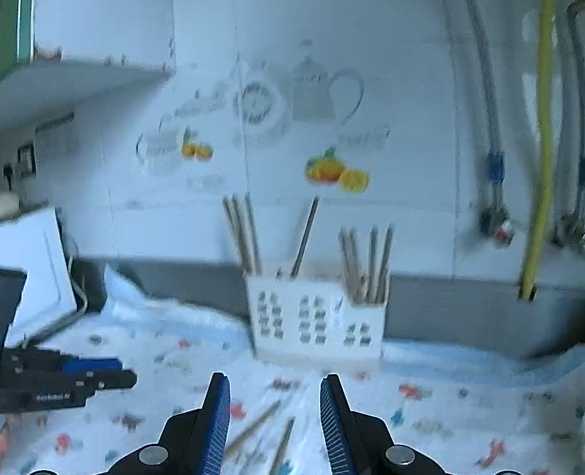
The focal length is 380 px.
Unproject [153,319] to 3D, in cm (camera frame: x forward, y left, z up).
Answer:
(68.3, 26.8, -15.3)

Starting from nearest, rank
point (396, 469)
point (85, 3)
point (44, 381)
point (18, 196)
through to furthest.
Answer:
1. point (396, 469)
2. point (44, 381)
3. point (85, 3)
4. point (18, 196)

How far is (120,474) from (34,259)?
757mm

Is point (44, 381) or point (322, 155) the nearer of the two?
point (44, 381)

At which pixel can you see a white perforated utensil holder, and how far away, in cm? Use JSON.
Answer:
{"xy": [316, 324], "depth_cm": 49.9}

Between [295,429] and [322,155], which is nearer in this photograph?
[295,429]

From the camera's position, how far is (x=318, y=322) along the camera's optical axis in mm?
496

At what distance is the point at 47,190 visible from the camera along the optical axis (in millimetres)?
797

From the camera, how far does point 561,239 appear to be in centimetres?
44.9

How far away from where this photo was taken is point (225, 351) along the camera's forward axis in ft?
1.896

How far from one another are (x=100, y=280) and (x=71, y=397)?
608 mm

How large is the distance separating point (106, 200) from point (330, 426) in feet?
2.500

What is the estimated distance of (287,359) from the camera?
0.529m

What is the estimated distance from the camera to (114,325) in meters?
0.679

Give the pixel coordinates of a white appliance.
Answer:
(10,260)

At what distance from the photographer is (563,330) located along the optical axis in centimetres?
46.6

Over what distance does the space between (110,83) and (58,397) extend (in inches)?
22.05

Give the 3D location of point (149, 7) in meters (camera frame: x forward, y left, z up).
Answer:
(0.521, 0.229, 0.399)

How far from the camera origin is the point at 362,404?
0.435m
